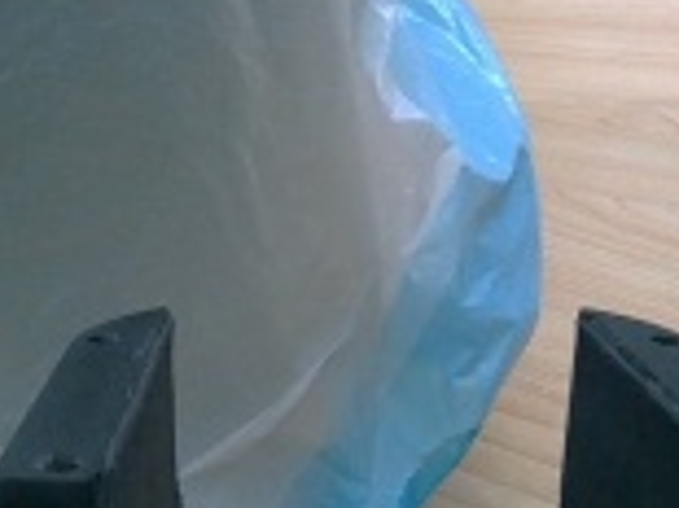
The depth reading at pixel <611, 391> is 92 mm.
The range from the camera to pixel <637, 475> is 87 mm.
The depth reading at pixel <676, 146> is 330 mm.
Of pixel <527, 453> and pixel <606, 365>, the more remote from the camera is pixel <527, 453>.
